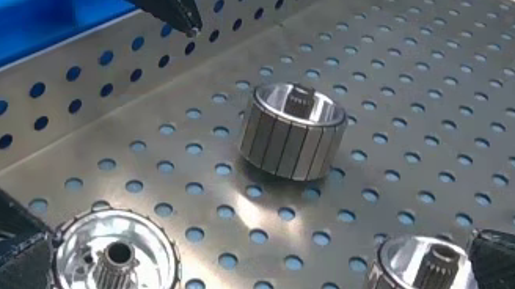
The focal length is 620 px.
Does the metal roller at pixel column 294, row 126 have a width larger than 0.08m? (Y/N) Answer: N.
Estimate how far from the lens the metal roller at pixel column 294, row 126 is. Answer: 224mm.
